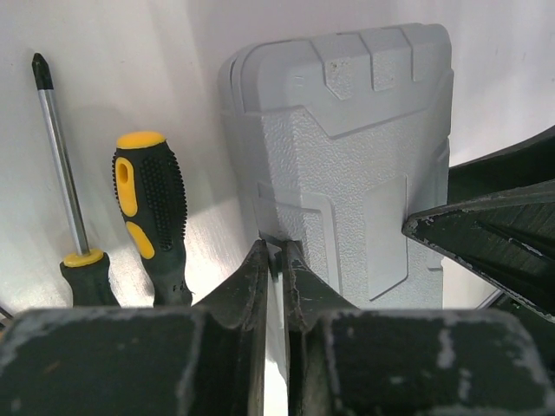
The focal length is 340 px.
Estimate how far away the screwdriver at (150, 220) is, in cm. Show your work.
Real span: about 2.3 cm
Edge pixels: (126, 224), (186, 215)
Span in the image = sqrt((186 - 126)^2 + (224 - 215)^2) = 61 px
Depth = focal length * real span / span in the image = 340 * 2.3 / 61 = 12.8 cm
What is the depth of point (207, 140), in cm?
15.7
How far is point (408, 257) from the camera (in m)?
0.189
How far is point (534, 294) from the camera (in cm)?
15.7
